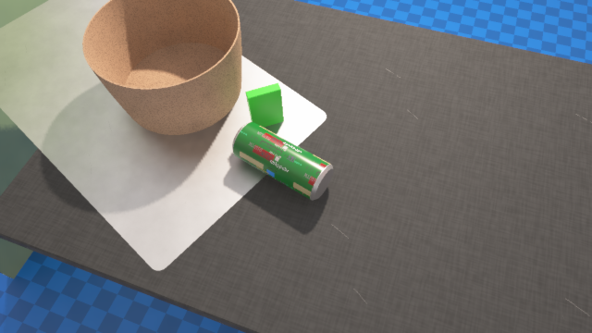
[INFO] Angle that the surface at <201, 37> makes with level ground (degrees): 81°
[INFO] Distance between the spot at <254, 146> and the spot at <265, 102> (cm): 7 cm
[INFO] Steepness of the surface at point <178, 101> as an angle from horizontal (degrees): 84°
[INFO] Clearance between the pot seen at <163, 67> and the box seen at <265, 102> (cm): 3 cm
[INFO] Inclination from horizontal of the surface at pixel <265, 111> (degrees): 90°
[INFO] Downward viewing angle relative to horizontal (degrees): 59°
